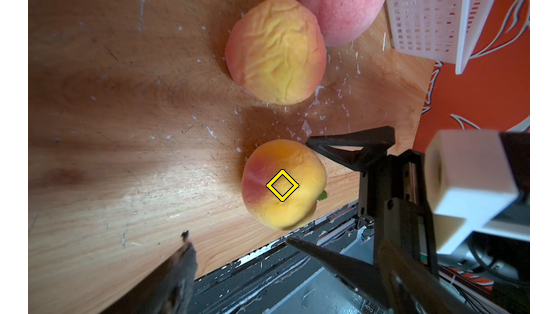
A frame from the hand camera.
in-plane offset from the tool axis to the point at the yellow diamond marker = Right 0.1 centimeters, then up 0.5 centimeters.
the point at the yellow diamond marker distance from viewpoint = 13.5 centimeters.
